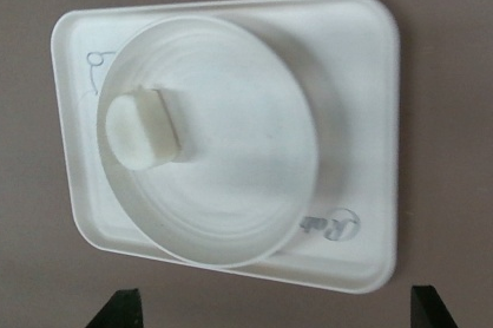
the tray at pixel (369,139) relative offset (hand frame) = right 2.2 in, up 1.3 in, forward 6.6 in
